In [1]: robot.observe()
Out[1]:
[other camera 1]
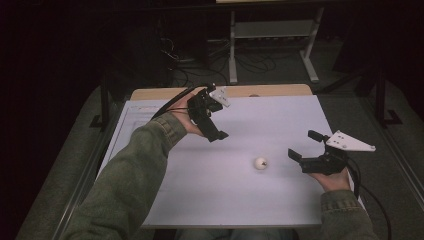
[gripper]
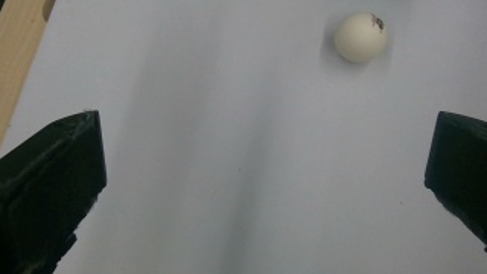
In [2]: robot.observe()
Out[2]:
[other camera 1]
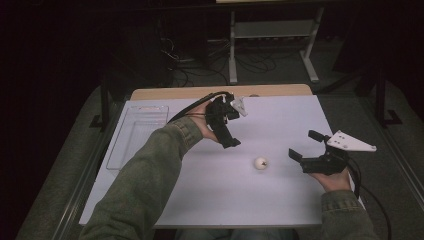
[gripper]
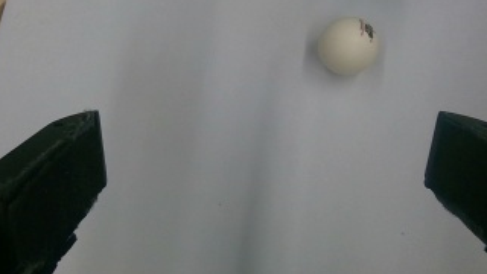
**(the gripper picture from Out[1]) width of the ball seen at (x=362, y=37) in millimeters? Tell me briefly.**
The span of the ball seen at (x=362, y=37) from edge to edge is 41mm.

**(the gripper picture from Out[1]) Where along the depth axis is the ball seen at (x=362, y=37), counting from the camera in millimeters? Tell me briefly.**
The ball seen at (x=362, y=37) sits 254mm from the camera.

